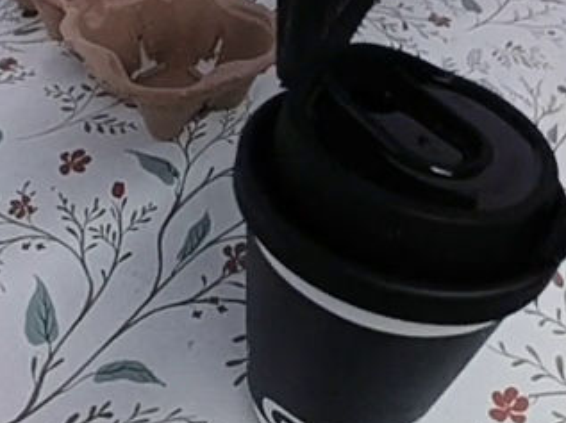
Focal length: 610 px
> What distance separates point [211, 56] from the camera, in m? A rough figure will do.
Approximately 0.33 metres.
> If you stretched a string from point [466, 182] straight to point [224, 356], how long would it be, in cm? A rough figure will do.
Straight line: 14 centimetres.
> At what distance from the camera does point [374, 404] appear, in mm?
It's 160 millimetres away.
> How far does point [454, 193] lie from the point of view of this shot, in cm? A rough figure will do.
About 13 centimetres.
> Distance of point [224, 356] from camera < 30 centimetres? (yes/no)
Yes
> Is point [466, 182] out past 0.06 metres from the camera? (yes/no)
Yes
